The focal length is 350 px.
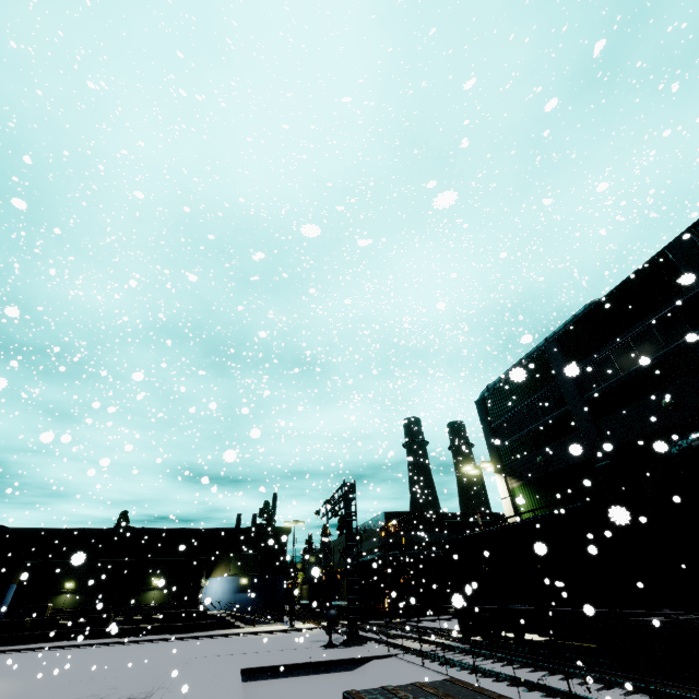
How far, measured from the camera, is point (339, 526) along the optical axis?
72875 millimetres

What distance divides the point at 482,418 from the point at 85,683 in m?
26.8

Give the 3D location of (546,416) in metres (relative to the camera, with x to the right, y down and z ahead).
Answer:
(12.31, 4.20, 21.83)

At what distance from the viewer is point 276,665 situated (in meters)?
15.7

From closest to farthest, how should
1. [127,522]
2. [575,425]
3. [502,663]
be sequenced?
[502,663]
[575,425]
[127,522]

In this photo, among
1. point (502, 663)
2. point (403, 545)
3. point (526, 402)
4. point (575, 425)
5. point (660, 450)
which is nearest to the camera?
point (660, 450)

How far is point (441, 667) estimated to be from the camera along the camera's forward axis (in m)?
13.7

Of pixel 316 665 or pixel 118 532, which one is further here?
pixel 118 532

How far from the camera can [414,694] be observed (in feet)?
18.3

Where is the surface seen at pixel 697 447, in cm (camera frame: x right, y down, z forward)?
(1278, 359, 1284)

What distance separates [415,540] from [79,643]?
34108mm

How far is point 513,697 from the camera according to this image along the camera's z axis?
32.1ft

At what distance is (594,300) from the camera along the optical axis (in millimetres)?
20281

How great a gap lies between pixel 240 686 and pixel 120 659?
1608 cm

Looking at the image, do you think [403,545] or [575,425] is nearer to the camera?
[575,425]

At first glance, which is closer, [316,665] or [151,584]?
[316,665]

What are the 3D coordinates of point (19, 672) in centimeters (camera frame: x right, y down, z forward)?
(-1790, 1749, 1894)

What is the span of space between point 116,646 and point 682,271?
4595 centimetres

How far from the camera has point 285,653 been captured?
18688mm

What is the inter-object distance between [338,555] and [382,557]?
27.8 metres

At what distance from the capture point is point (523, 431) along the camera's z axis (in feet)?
76.6

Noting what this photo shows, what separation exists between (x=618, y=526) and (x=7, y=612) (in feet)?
160

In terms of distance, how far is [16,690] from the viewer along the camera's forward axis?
1461 cm
